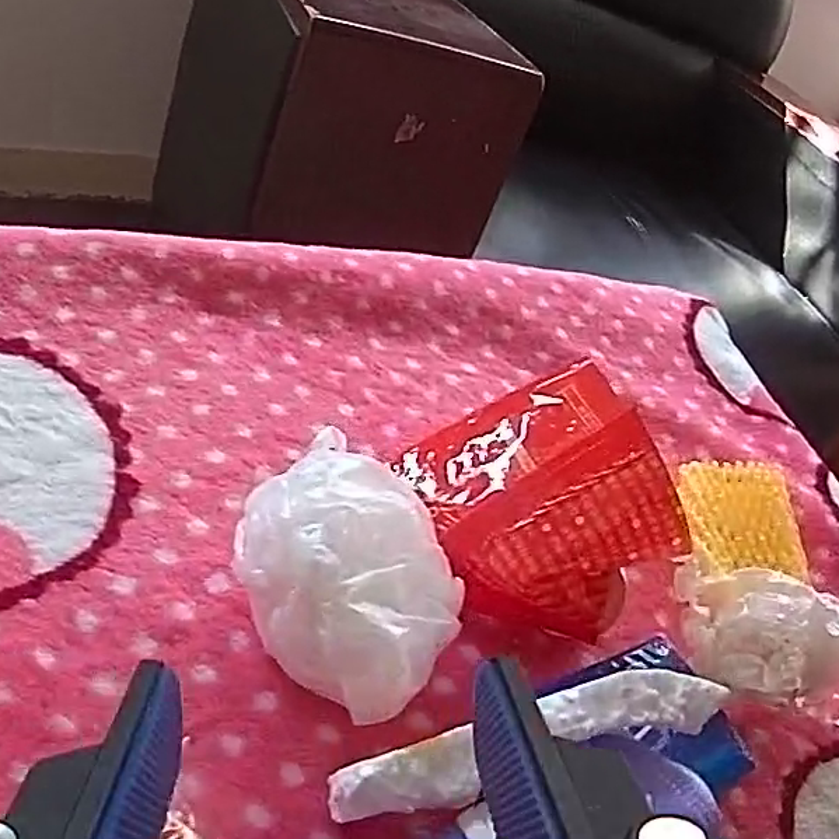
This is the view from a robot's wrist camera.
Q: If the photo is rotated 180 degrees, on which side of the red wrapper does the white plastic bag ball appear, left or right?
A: right
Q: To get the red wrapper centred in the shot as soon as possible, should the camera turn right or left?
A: right
